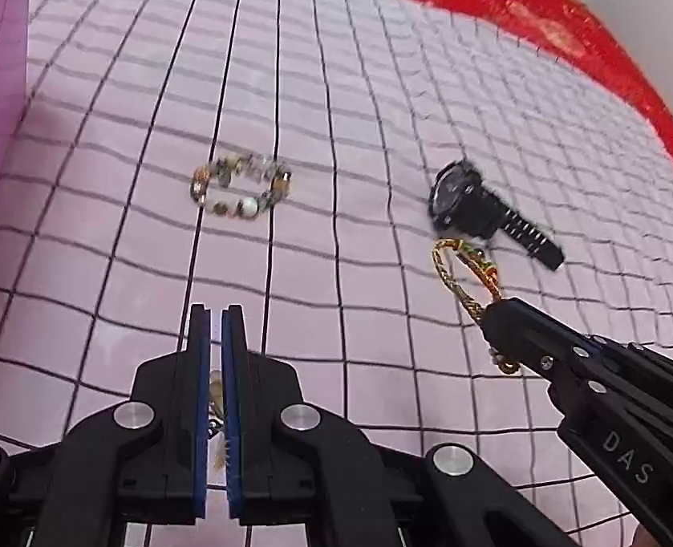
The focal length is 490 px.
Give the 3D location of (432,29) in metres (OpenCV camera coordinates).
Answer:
(0.153, -0.336, 0.634)

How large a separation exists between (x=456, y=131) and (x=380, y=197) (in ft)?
0.528

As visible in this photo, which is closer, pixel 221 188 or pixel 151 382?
pixel 151 382

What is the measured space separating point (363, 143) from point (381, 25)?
26.5cm

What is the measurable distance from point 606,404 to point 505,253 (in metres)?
0.290

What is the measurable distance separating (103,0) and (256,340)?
1.213 feet

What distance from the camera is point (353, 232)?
1.148 ft

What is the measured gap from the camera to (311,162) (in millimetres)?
370

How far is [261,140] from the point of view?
0.361 meters

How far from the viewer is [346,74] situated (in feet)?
1.523

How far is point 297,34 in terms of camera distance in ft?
1.583

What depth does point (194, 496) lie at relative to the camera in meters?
0.069

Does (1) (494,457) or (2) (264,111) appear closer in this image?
(1) (494,457)

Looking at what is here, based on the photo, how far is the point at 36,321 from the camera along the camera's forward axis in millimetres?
218

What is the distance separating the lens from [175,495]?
0.068m

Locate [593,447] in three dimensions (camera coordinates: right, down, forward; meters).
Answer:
(0.076, 0.051, 0.122)

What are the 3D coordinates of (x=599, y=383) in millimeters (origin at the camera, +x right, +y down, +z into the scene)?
(90, 39, 147)

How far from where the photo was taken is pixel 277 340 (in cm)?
28.0

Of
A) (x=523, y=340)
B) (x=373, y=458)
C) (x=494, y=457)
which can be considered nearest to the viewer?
(x=373, y=458)

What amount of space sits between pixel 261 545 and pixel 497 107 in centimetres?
52.7

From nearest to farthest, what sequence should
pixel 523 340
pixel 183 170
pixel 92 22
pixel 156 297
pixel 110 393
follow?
pixel 523 340
pixel 110 393
pixel 156 297
pixel 183 170
pixel 92 22

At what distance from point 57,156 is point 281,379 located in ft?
0.857

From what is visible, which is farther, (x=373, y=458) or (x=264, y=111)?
(x=264, y=111)
